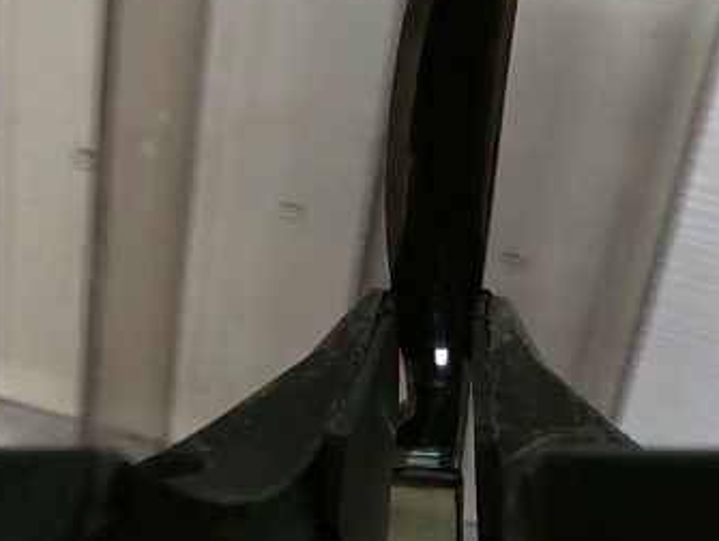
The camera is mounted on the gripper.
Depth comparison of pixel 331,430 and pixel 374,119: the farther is pixel 374,119.
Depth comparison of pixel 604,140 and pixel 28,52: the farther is pixel 28,52.
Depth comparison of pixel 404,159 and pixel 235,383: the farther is pixel 235,383.
